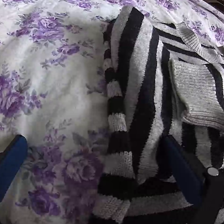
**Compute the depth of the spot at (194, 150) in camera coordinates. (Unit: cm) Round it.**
12cm

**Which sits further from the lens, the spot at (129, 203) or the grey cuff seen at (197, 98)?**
the grey cuff seen at (197, 98)

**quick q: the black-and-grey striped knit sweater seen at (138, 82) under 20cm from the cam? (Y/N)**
Y

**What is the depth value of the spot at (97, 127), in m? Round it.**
0.12m

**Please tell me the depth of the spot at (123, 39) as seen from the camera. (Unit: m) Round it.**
0.13m

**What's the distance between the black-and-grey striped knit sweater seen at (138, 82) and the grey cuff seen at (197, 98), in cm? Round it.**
6cm

